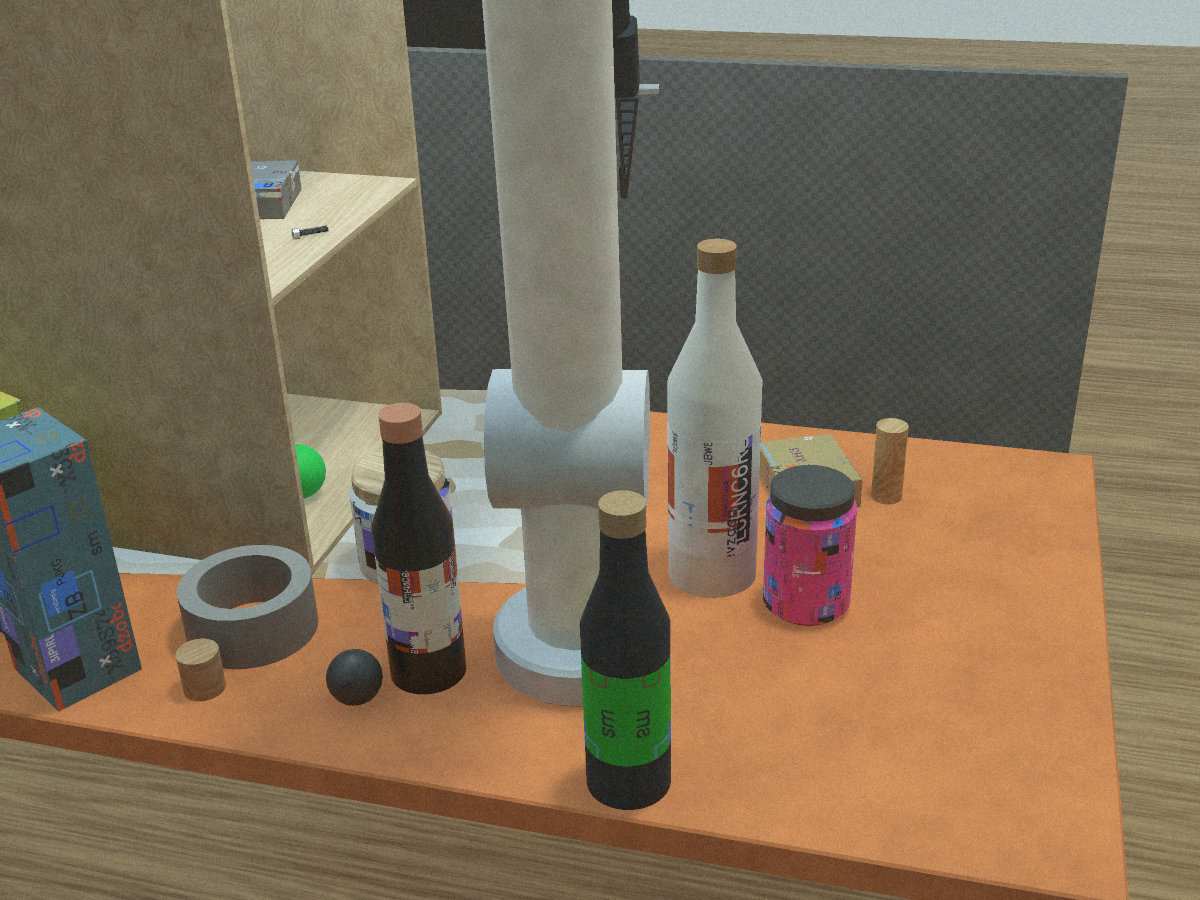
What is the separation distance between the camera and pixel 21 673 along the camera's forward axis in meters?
1.103

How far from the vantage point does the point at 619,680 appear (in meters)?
0.903

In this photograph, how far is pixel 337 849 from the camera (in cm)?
176.2

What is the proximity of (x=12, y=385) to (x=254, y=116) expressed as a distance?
35.5cm

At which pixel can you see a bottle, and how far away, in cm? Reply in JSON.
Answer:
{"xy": [714, 441], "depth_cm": 109.8}

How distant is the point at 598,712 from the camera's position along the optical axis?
0.924 meters

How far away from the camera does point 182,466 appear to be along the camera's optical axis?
119.6 centimetres

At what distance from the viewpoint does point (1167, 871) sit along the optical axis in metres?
1.692

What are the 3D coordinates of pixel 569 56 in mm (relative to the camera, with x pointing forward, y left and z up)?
(820, 18, 233)

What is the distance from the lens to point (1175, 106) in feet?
14.731

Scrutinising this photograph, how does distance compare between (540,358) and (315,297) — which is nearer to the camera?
(540,358)

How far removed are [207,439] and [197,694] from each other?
0.224m

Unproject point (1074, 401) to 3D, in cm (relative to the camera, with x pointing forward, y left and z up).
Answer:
(171.3, -58.6, 6.0)

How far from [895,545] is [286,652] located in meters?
0.534

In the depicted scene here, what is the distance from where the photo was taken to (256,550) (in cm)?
116.8

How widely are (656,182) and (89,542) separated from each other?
0.909m

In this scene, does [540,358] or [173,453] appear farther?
[173,453]

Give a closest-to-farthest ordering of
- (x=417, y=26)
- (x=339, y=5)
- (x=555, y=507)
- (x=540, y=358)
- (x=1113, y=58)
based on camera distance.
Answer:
(x=540, y=358) → (x=555, y=507) → (x=339, y=5) → (x=417, y=26) → (x=1113, y=58)
